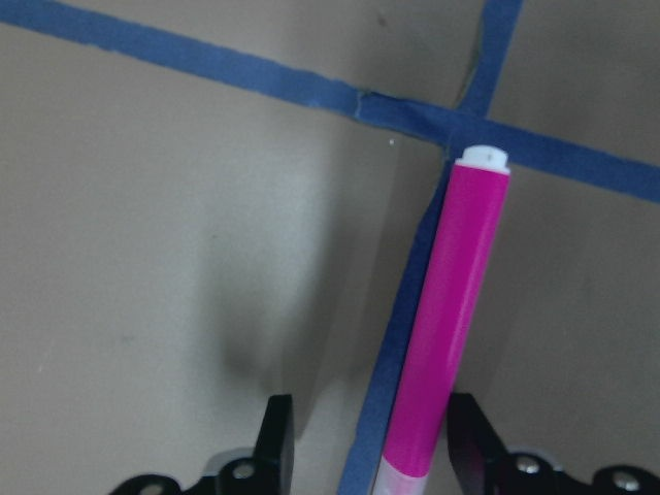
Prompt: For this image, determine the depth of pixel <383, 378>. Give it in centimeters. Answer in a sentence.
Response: It's about 16.7 cm away.

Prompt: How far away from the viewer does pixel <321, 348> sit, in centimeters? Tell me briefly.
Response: Approximately 16.6 cm.

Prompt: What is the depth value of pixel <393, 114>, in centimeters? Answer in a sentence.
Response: The camera is 15.1 cm from pixel <393, 114>.

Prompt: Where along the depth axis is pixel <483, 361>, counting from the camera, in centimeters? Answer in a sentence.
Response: I'd say 16.3 cm.

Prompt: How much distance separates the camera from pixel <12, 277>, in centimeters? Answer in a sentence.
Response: Pixel <12, 277> sits about 16.6 cm away.

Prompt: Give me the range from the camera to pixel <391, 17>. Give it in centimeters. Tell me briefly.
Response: Around 14.6 cm.

